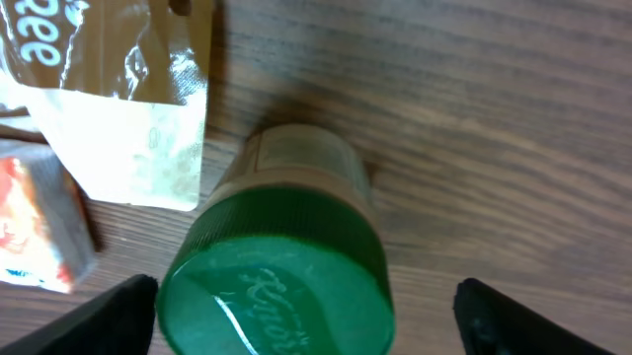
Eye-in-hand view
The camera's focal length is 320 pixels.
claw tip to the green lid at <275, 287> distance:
0.8 in
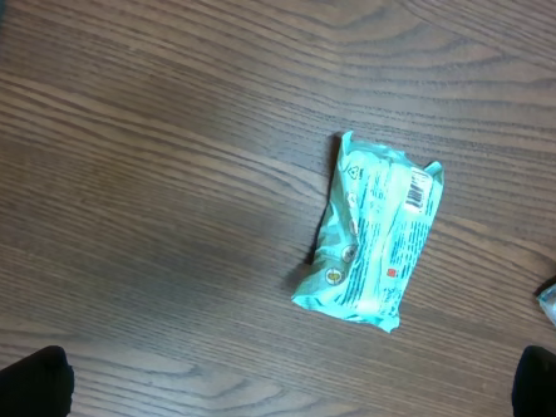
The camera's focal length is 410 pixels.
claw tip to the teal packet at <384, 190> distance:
7.8 in
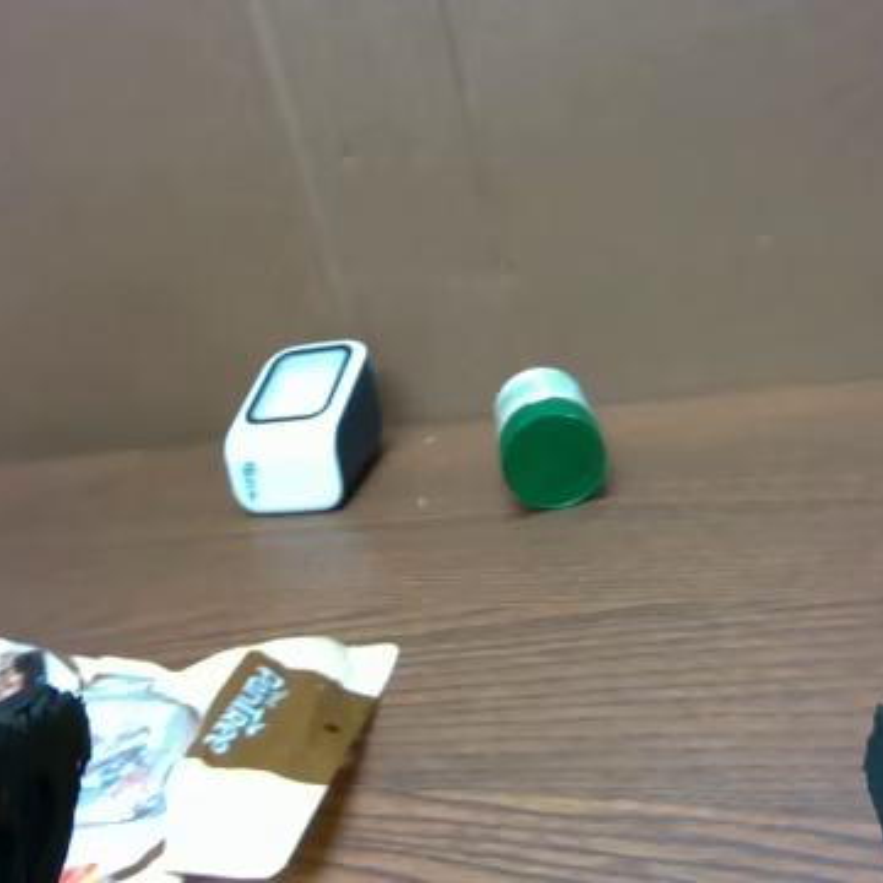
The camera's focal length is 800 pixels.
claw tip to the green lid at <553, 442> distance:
15.6 in
